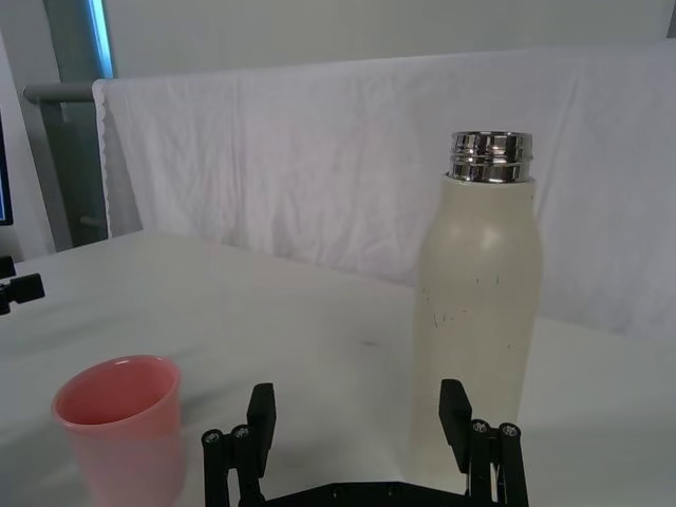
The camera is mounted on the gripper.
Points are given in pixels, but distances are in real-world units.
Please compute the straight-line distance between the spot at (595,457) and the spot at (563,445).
About 0.021 meters
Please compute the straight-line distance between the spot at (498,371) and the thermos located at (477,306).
About 0.038 meters
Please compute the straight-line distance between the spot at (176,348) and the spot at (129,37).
About 1.093 meters
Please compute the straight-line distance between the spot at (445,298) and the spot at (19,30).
About 1.579 meters
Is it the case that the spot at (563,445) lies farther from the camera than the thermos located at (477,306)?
Yes
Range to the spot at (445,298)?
About 0.211 meters
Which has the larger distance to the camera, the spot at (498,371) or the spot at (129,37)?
The spot at (129,37)
